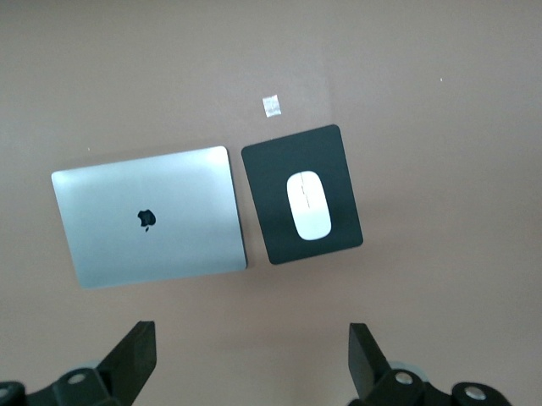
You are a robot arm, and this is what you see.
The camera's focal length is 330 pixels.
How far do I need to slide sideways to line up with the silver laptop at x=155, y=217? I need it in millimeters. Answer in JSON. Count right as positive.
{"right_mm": -189}

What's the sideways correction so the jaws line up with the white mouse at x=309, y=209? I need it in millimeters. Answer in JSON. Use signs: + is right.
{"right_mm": 69}

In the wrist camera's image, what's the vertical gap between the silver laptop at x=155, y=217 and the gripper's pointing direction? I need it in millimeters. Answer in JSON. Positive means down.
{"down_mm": -9}

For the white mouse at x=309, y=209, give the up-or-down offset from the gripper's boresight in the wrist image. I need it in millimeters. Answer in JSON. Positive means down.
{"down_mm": -24}

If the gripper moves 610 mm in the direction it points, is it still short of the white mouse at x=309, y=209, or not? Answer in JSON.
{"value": false}

